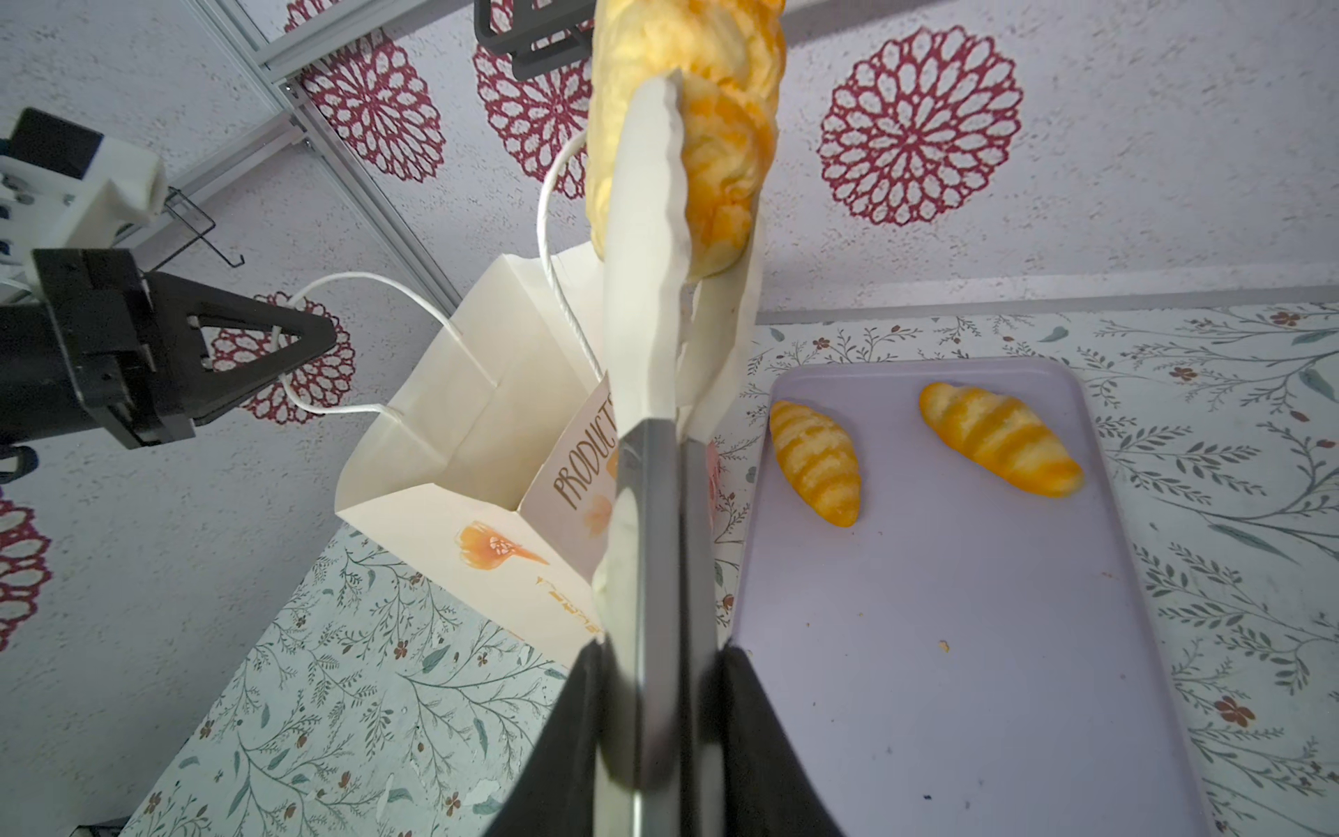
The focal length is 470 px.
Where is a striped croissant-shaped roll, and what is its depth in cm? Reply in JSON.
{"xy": [987, 425], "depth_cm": 38.4}
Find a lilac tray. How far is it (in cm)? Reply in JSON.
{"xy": [1011, 734], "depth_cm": 29.5}
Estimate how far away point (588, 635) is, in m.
0.344
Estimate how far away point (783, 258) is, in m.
0.583
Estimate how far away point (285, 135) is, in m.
0.617
